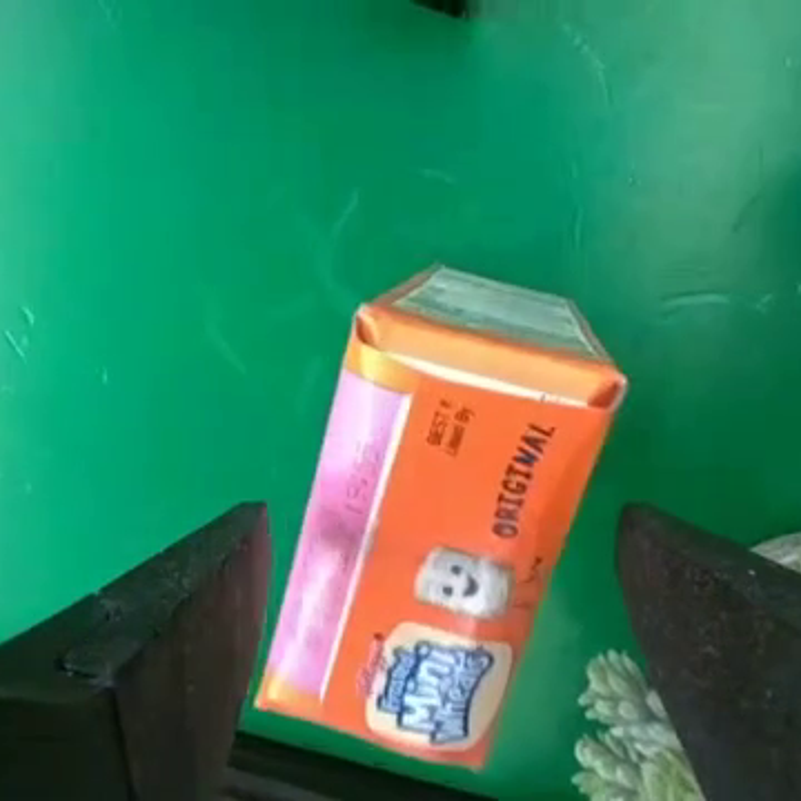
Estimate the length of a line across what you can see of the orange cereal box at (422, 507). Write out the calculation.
Real span ~ 4.0 cm
Endpoints: (316, 474), (560, 551)
Span in pixels = sqrt((560 - 316)**2 + (551 - 474)**2) = 256 px
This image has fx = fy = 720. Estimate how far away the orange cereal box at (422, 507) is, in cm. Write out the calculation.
Depth = focal length * real span / span in pixels = 720 * 4.0 / 256 = 11.2 cm
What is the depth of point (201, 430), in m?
0.251
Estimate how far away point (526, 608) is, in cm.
11.3
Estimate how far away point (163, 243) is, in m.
0.235
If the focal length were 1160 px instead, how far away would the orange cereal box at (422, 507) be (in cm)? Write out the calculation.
Depth = focal length * real span / span in pixels = 1160 * 4.0 / 256 = 18.1 cm
